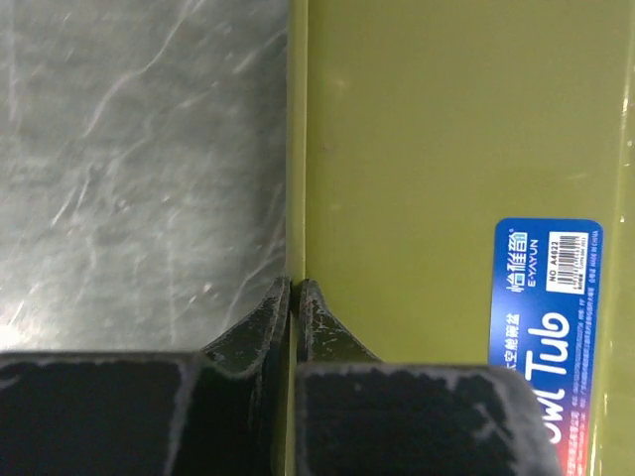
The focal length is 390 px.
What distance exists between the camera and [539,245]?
0.578 ft

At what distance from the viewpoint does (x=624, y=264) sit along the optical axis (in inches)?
6.91

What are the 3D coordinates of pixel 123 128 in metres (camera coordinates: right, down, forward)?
(-0.117, -0.068, 0.235)

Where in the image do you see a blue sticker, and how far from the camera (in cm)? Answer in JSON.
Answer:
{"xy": [548, 337], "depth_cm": 17.9}

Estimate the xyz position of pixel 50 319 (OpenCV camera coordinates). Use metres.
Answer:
(-0.163, 0.049, 0.236)

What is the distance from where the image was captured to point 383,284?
0.587 feet

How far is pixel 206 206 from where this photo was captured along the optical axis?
27.3 cm

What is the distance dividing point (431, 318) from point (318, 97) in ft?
0.368

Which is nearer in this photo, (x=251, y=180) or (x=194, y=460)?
(x=194, y=460)

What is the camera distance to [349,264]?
0.579 feet

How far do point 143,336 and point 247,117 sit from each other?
0.558 ft

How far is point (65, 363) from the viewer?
3.3 cm

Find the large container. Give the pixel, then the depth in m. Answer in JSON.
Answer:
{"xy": [417, 119], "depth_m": 0.172}

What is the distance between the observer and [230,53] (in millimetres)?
259

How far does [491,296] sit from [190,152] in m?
0.203

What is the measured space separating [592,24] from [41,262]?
30.7 centimetres

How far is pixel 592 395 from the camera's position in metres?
0.180

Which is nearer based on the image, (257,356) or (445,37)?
(257,356)

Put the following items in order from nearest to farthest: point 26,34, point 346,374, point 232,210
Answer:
point 346,374 → point 26,34 → point 232,210
